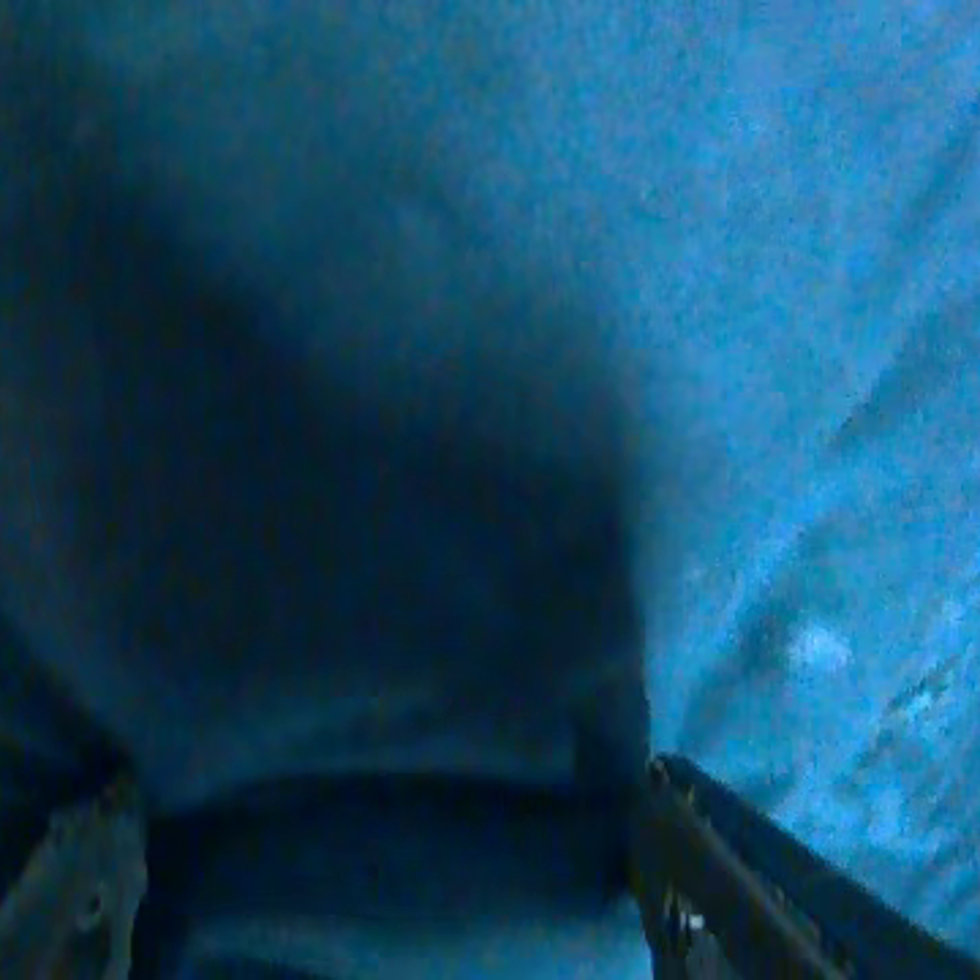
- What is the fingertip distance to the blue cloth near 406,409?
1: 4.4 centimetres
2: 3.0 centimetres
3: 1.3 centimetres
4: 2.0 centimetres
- 1
